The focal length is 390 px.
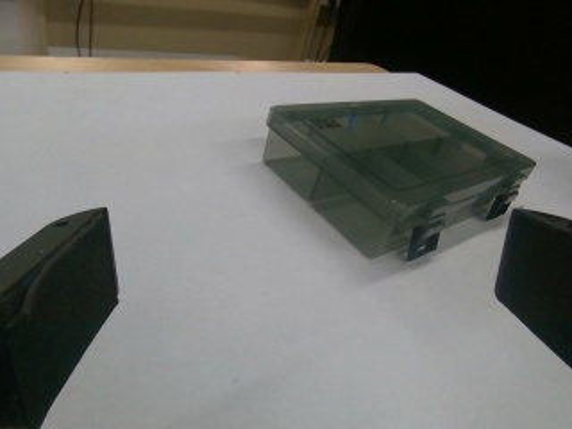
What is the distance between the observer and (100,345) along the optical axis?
160mm

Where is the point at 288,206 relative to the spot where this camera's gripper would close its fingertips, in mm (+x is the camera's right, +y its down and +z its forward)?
(-2, -8, 168)

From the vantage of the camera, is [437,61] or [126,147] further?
[437,61]

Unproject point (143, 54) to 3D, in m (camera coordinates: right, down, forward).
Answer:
(-0.576, -0.647, 1.533)

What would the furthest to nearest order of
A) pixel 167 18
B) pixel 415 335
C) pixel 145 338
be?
pixel 167 18, pixel 415 335, pixel 145 338

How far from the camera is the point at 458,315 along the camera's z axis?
0.235 m

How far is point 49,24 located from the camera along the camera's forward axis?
1.296 metres

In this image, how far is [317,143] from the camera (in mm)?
271

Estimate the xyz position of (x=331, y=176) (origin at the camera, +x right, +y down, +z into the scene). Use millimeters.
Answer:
(30, -25, 258)

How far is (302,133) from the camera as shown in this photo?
27.8cm

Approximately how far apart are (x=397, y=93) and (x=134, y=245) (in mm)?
492

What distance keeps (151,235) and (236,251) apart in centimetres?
5.1

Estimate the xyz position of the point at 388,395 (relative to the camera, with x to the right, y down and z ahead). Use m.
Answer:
(0.047, 0.083, 0.179)

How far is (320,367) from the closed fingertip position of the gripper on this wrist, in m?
0.099

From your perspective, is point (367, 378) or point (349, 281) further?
point (349, 281)

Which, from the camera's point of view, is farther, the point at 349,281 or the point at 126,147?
the point at 126,147

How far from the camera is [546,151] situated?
533mm

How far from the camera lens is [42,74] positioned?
0.350m

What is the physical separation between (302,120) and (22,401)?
0.284 m

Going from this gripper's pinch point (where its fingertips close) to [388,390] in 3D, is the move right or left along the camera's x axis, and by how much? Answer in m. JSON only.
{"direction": "right", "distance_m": 0.044}

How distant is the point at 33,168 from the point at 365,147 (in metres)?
0.227

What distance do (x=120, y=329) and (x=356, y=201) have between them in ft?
0.513

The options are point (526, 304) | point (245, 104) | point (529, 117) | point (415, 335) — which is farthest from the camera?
point (529, 117)

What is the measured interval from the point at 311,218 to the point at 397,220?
6.2 centimetres

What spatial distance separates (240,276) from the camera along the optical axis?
8.42 inches

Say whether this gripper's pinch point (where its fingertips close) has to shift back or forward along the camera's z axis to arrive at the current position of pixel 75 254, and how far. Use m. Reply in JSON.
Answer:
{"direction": "back", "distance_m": 0.040}

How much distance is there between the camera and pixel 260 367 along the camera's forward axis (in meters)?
0.173
